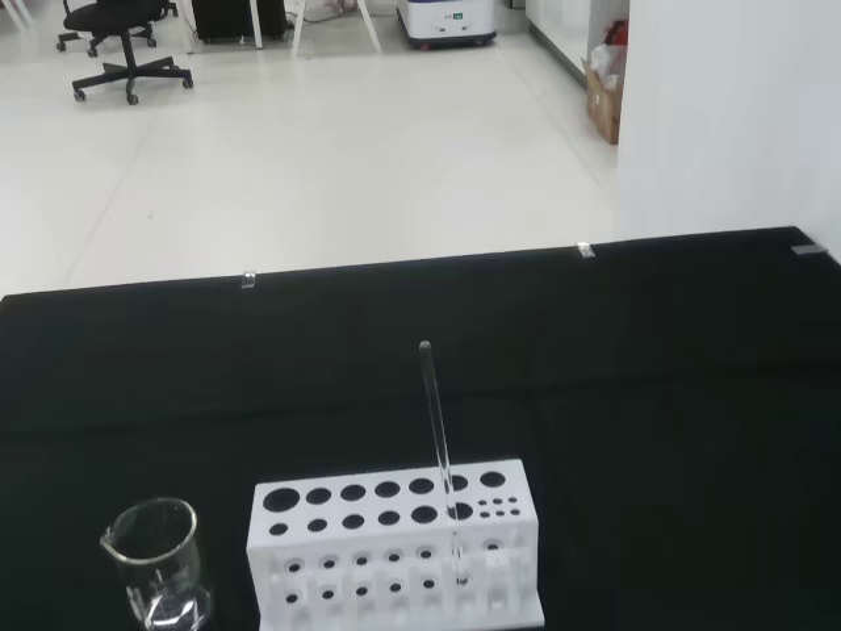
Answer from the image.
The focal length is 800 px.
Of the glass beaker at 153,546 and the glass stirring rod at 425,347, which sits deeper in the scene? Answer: the glass beaker
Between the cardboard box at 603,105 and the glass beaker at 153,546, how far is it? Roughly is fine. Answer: approximately 310 cm
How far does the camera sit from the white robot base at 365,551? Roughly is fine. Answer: approximately 63 cm
